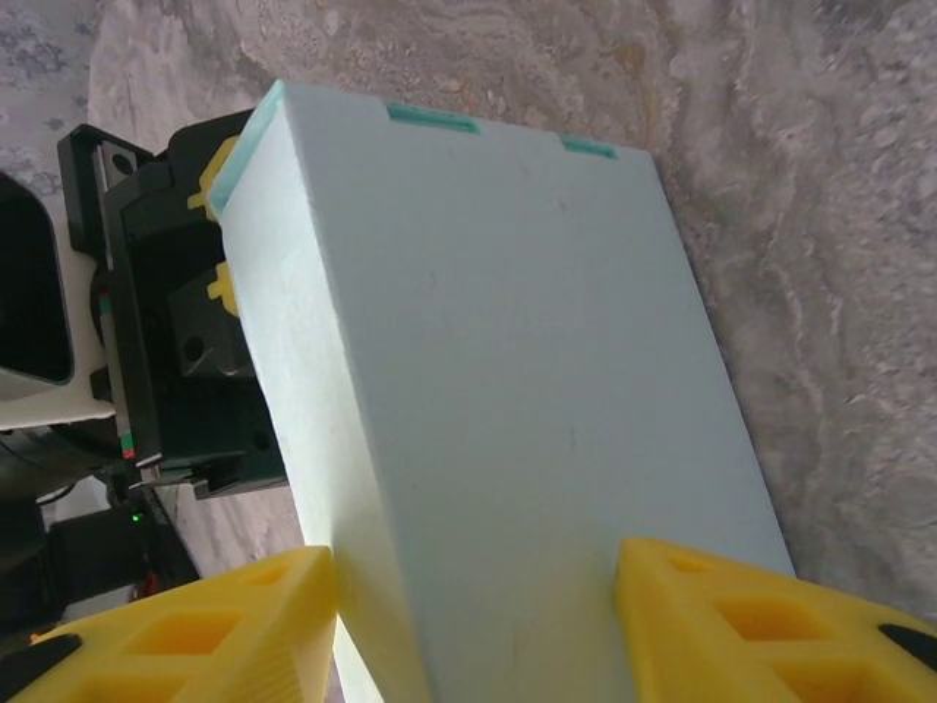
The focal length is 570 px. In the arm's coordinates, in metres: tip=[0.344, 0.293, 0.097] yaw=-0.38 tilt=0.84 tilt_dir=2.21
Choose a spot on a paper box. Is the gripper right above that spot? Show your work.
Paper box: at (497, 380)
Spot straight below the gripper: (476, 568)
Offset right in the image ≈ 0.003 m
Offset up in the image ≈ 0.031 m
Image right, in the arm's axes = (cos(yaw), sin(yaw)) = (cos(-0.38), sin(-0.38)) = (0.929, -0.371)
Image up, in the arm's axes = (-sin(yaw), cos(yaw)) = (0.371, 0.929)
Move = offset right × image right + offset up × image up = 0.003 × (0.929, -0.371) + 0.031 × (0.371, 0.929) = (0.014, 0.028) m
Goal = tip + move = (0.344, 0.293) + (0.014, 0.028) = (0.358, 0.321) m
Length of the move = √(0.014² + 0.028²) = 0.031 m
Lined up (within 0.02 m)? 0.031 ≥ 0.02, so no
